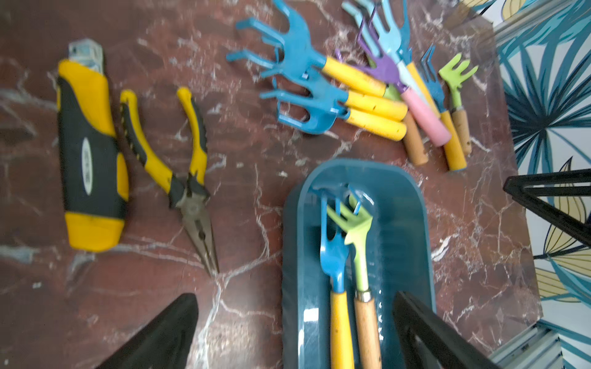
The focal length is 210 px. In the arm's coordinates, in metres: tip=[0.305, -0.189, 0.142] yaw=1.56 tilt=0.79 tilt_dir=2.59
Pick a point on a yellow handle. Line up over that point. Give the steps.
Yellow handle: at (388, 128)
Going straight down, the gripper lands at: (237, 260)
Gap right in the picture ≈ 0.199 m
Gap up in the picture ≈ 0.157 m
Picture right, in the arm's axes = (cos(yaw), sin(yaw)) = (cos(1.56), sin(1.56)) = (0.011, 1.000)
Picture up, in the arm's axes = (-sin(yaw), cos(yaw)) = (-1.000, 0.011)
Move = gap right · picture right + gap up · picture up = 0.199 · (0.011, 1.000) + 0.157 · (-1.000, 0.011) = (-0.155, 0.201) m
New position = tip + move = (0.305, -0.189) + (-0.155, 0.201) = (0.150, 0.012) m
Distance to move = √((-0.155)² + 0.201²) = 0.254 m
Lined up already (within 0.02 m)? 0.254 ≥ 0.02, so no
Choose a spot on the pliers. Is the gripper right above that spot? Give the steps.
Pliers: at (187, 194)
Going straight down, the gripper lands at: (237, 260)
Gap right in the picture ≈ -0.049 m
Gap up in the picture ≈ 0.057 m
Picture right, in the arm's axes = (cos(yaw), sin(yaw)) = (cos(1.56), sin(1.56)) = (0.011, 1.000)
Picture up, in the arm's axes = (-sin(yaw), cos(yaw)) = (-1.000, 0.011)
Move = gap right · picture right + gap up · picture up = -0.049 · (0.011, 1.000) + 0.057 · (-1.000, 0.011) = (-0.058, -0.048) m
New position = tip + move = (0.305, -0.189) + (-0.058, -0.048) = (0.247, -0.237) m
Distance to move = √((-0.058)² + (-0.048)²) = 0.075 m
Lined up (within 0.02 m)? 0.075 ≥ 0.02, so no
